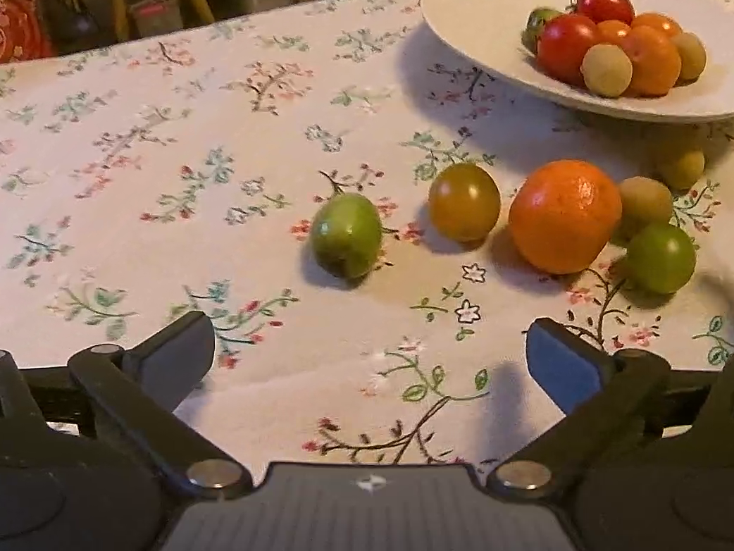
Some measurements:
### If something is placed just left of the red tomato at column 599, row 2 in the picture, is it on the side of the red tomato at column 599, row 2 that faces the green fruit at column 349, row 225?
yes

### Would a coin placed midway between the green fruit at column 349, row 225 and the red tomato at column 599, row 2 be on the left of the red tomato at column 599, row 2 in the photo?
yes

